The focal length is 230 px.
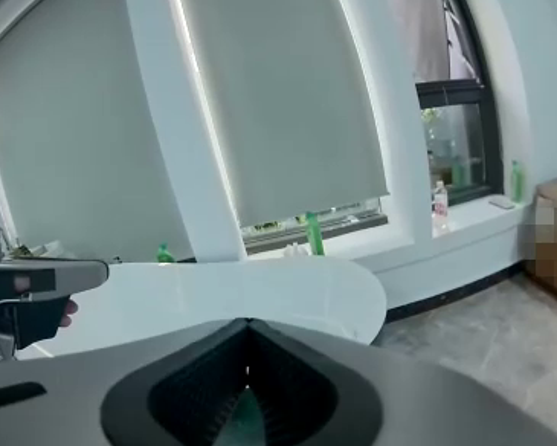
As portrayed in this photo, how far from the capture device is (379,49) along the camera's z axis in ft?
2.514

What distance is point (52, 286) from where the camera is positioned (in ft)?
0.417

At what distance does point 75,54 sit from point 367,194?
1.750m

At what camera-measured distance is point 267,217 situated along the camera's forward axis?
1.092m

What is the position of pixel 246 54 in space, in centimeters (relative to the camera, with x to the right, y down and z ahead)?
(-12.6, -75.8, 88.2)

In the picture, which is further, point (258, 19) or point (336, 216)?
point (336, 216)

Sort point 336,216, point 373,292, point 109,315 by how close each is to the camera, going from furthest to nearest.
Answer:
point 336,216 > point 109,315 > point 373,292

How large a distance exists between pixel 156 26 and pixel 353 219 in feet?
4.421

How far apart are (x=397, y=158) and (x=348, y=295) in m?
0.616

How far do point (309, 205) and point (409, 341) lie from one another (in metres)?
0.782

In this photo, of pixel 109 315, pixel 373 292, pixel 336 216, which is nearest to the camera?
pixel 373 292

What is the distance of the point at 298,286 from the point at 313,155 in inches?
22.58

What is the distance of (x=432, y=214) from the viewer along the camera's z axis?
97.2 centimetres

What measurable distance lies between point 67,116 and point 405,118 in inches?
65.93

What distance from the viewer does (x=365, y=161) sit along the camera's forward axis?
1.036 meters

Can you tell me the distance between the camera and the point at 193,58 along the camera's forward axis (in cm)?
86.0

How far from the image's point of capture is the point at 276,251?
3.990ft

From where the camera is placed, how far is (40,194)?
0.986 metres

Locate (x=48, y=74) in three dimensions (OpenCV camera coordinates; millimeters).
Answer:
(-1332, -880, 799)

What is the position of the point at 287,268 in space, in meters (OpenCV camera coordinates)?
(0.037, 0.174, 0.888)

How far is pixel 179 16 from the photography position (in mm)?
758

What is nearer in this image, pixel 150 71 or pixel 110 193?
pixel 150 71

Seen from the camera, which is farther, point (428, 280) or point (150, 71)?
point (428, 280)
